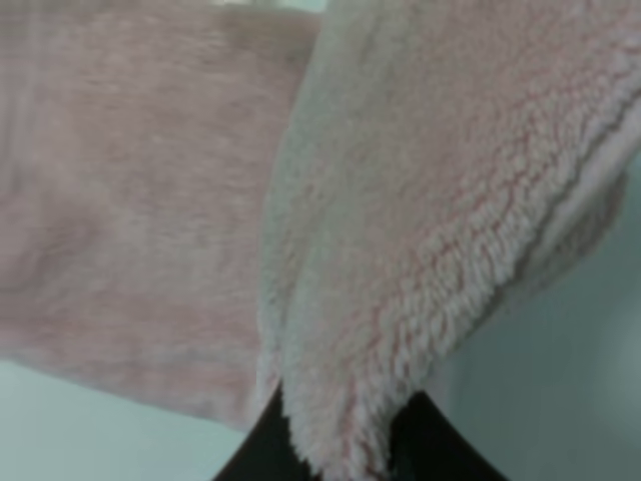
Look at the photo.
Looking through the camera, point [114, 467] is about 10.7 inches away.
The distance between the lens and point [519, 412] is 10.6 inches.
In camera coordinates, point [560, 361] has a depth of 10.5 inches.
